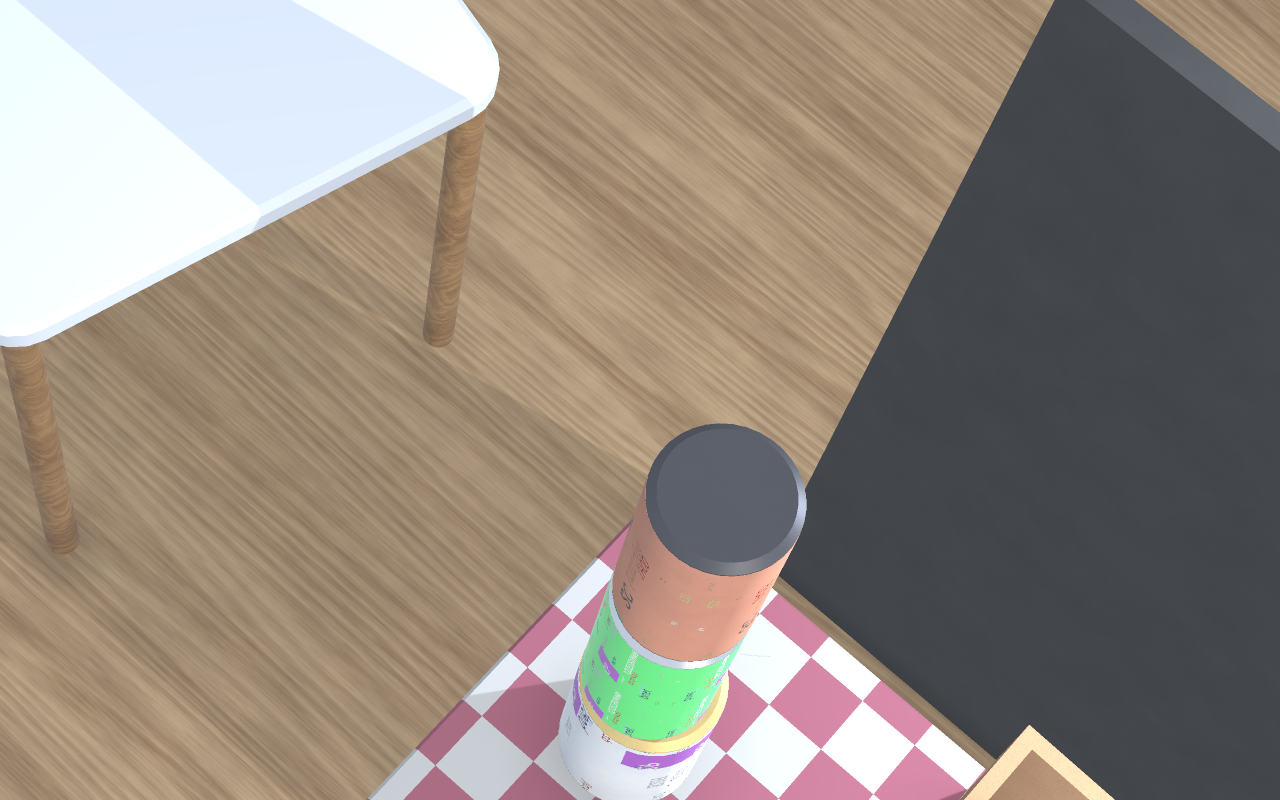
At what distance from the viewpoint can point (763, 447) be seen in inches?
41.72

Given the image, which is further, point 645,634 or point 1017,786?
point 1017,786

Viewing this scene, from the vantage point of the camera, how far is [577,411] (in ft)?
7.677

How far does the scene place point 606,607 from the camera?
3.827 ft

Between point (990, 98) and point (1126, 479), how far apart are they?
833 mm

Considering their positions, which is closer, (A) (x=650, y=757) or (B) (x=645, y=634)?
(B) (x=645, y=634)

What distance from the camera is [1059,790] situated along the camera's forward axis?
50.48 inches

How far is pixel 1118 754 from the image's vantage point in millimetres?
2084

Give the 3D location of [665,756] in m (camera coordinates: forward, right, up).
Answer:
(1.268, 0.012, -0.174)

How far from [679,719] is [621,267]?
120.6 cm

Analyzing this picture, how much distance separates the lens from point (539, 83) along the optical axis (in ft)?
8.100

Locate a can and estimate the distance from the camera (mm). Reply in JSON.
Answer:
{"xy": [707, 541], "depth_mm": 1040}

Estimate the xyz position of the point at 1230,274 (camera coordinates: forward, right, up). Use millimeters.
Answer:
(1521, 345, 73)

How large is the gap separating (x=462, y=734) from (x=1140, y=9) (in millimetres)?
542

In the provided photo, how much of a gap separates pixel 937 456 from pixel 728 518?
90.8 cm

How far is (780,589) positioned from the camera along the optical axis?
2.297 metres

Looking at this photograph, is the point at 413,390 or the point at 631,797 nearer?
the point at 631,797

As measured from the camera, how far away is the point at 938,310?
70.15 inches
